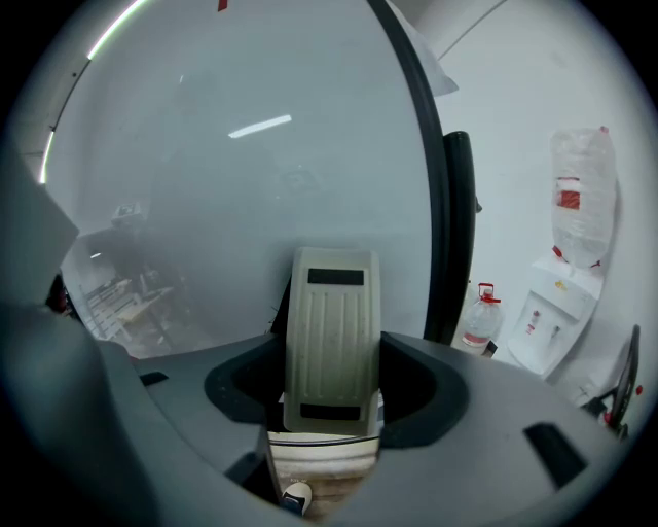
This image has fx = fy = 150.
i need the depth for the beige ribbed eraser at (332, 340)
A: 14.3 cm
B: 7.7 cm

B

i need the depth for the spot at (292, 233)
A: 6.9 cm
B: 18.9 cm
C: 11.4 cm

C

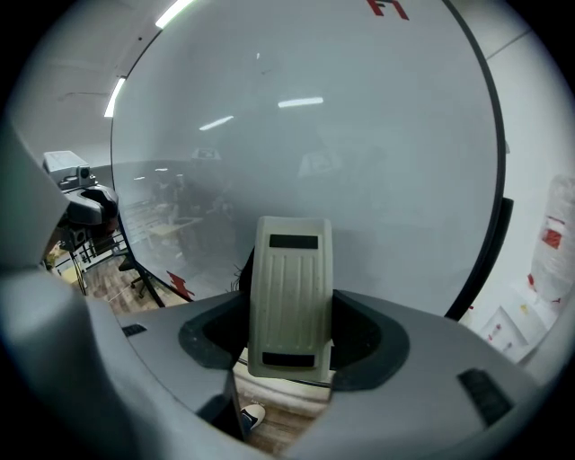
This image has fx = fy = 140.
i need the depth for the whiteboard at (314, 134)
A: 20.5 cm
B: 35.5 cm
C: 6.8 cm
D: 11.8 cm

D

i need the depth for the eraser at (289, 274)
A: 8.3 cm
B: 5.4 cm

A

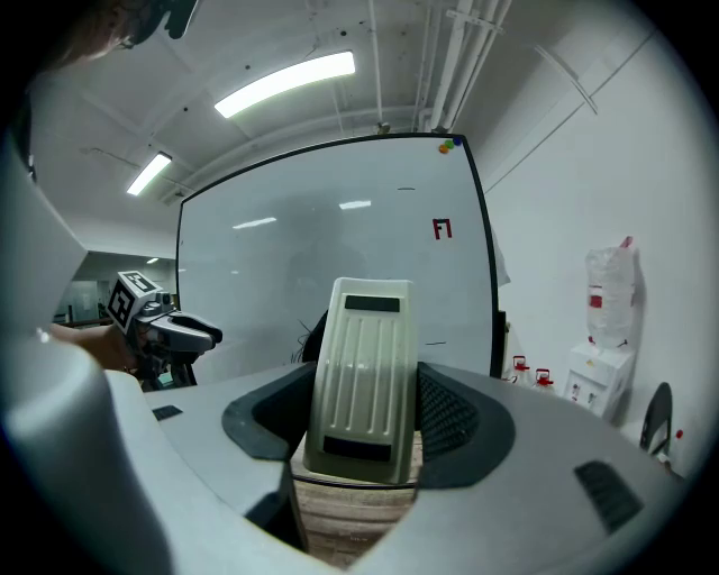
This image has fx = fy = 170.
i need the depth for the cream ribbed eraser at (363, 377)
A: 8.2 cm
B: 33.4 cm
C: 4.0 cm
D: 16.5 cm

A

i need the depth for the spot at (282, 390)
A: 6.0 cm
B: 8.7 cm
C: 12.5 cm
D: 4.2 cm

A

